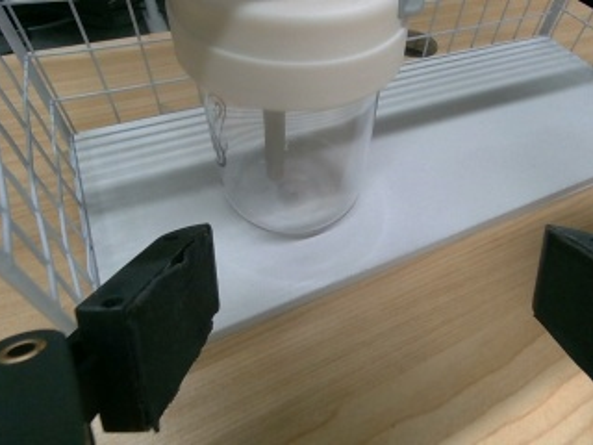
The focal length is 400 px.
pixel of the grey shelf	(519, 139)
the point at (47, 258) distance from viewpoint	13.7 centimetres
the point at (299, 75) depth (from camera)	11.7 centimetres
